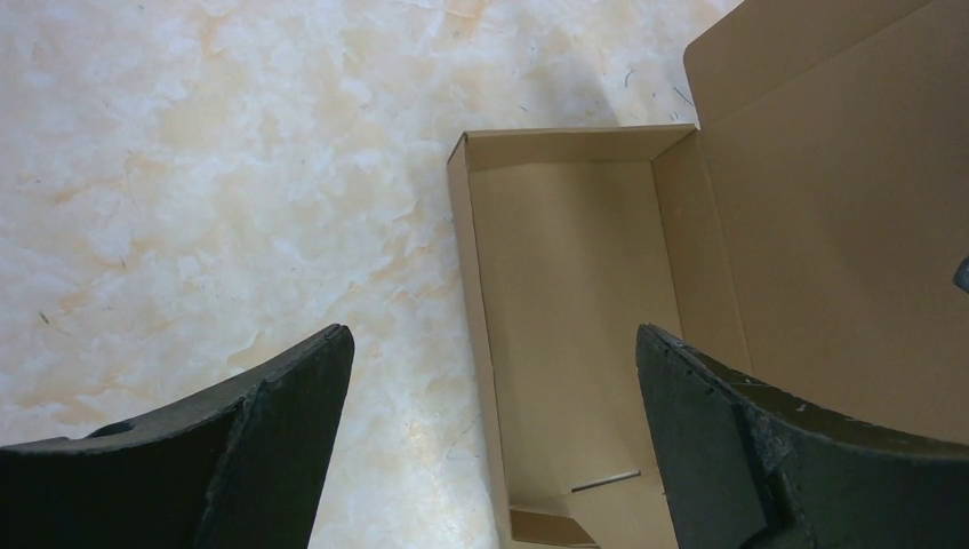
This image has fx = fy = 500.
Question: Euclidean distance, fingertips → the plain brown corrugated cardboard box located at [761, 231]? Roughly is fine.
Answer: Roughly 10 inches.

